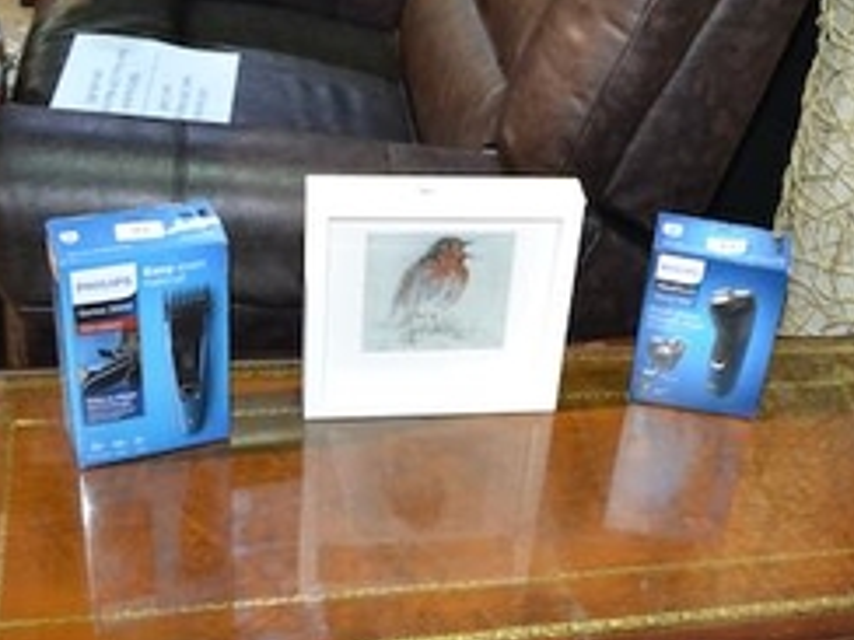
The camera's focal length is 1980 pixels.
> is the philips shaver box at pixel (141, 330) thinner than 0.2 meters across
Yep
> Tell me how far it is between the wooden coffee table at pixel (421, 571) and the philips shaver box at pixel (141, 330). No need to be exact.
Approximately 0.3 meters
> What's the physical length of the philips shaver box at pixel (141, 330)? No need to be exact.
Approximately 0.2 meters
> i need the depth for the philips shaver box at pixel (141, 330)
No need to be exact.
Approximately 1.7 meters
